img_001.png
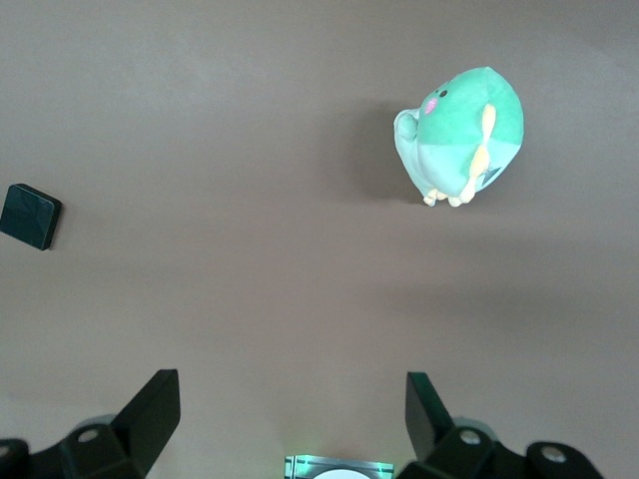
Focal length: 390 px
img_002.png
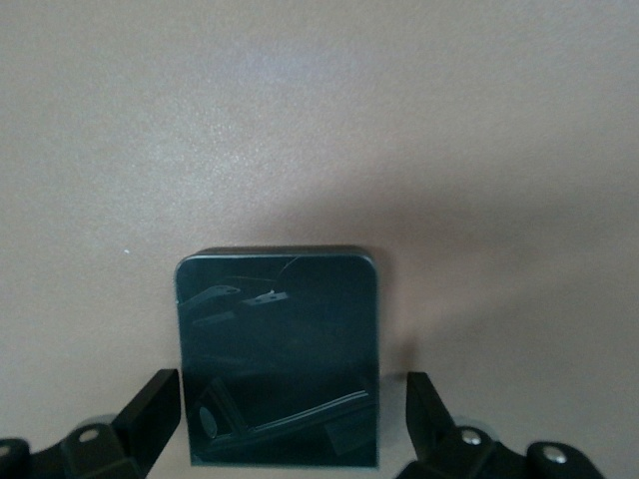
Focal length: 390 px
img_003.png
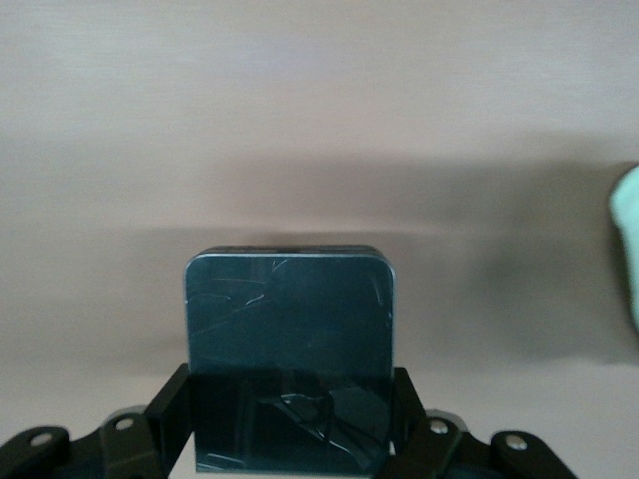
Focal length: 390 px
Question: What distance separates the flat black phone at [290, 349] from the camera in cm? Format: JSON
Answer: {"value_cm": 13.8}

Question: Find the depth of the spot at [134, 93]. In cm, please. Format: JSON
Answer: {"value_cm": 18.1}

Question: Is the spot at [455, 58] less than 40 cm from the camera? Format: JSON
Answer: {"value": true}

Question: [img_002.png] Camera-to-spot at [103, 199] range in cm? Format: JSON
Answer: {"value_cm": 15.5}

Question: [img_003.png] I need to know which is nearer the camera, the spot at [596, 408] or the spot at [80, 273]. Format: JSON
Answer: {"value": "spot at [80, 273]"}

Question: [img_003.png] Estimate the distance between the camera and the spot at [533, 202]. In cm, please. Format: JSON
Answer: {"value_cm": 21.2}

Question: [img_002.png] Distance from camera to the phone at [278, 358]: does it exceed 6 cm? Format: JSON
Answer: {"value": true}

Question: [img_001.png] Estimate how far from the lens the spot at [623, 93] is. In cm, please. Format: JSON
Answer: {"value_cm": 51.2}

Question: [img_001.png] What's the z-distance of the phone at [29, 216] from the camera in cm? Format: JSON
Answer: {"value_cm": 58.1}

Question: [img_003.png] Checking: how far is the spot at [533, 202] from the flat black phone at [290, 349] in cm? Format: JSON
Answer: {"value_cm": 16.0}

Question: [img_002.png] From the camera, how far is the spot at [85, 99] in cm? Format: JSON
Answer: {"value_cm": 15.0}

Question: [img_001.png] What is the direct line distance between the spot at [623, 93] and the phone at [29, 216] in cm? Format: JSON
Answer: {"value_cm": 86.5}

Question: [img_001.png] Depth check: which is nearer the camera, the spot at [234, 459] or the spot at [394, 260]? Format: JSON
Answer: {"value": "spot at [394, 260]"}

